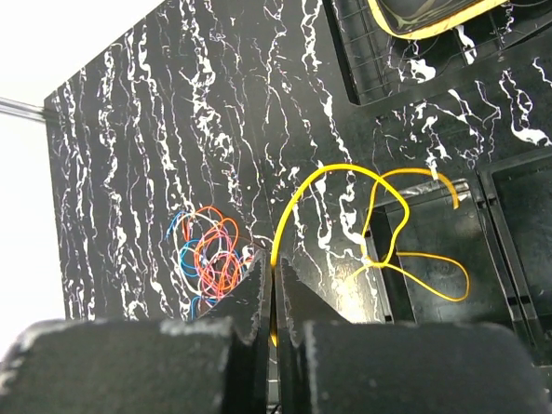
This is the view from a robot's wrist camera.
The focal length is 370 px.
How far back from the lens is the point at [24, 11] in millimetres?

655 mm.

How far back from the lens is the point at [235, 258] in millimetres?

572 mm.

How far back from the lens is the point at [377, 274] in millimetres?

389 mm.

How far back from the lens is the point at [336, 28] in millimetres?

453 mm.

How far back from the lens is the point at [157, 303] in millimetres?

660 mm.

